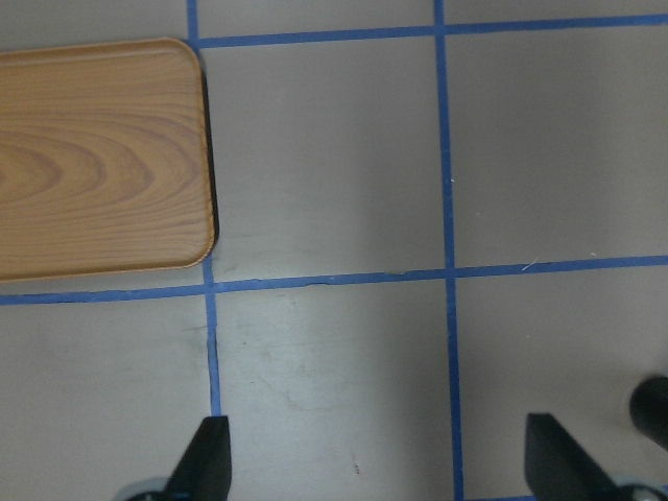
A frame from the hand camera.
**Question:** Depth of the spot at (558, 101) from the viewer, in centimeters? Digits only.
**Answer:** 48.1

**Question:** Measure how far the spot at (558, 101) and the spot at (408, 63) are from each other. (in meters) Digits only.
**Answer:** 0.155

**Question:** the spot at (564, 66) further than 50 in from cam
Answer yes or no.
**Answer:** No.

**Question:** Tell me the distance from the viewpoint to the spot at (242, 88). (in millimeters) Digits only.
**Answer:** 477

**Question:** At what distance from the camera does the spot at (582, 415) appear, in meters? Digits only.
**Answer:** 0.497

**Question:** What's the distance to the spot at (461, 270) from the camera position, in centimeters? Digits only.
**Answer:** 48.8

